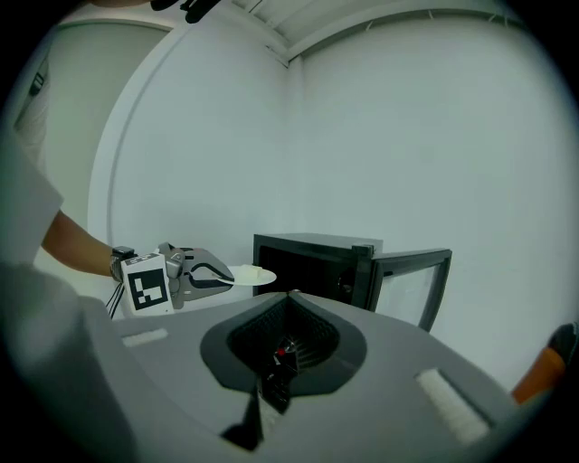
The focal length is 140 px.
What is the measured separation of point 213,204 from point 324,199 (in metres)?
0.57

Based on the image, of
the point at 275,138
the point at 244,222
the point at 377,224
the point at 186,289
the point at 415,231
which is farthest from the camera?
the point at 275,138

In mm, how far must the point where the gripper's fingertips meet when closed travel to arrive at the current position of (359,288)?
172

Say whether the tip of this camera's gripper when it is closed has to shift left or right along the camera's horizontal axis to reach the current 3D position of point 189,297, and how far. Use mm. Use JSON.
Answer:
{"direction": "left", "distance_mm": 173}

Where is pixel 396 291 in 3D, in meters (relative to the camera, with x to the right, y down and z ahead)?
(0.250, 0.149, 0.256)

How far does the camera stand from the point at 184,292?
19.1cm

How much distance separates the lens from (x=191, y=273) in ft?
0.76

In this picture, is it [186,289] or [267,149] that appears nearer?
[186,289]

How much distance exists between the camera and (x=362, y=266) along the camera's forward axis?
0.21 meters

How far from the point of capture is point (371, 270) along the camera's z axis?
0.19 m

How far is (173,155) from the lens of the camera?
1.454ft

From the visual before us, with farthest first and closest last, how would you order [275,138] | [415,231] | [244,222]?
[275,138] > [244,222] > [415,231]

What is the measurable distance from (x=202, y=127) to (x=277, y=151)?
480mm

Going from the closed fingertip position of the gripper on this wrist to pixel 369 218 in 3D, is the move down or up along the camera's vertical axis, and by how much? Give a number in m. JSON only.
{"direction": "up", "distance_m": 0.100}

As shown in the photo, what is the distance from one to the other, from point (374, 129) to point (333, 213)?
49.5 centimetres

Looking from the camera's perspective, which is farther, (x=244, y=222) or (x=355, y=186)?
(x=244, y=222)

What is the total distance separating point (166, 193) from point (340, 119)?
96.7cm

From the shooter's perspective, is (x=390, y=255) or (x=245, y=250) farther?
(x=245, y=250)

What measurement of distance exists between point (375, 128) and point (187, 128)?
910 mm

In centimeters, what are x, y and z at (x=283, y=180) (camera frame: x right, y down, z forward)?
(-4.3, -32.3, 89.1)

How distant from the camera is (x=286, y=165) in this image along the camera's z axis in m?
0.88

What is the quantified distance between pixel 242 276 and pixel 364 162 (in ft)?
2.34

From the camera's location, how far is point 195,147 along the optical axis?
507 millimetres

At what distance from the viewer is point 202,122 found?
1.645 ft

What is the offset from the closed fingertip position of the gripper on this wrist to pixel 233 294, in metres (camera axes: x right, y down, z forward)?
(-0.297, 0.305, 0.562)

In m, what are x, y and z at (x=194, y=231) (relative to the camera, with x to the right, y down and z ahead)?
(-0.430, 0.013, 0.547)

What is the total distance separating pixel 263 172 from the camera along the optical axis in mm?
784
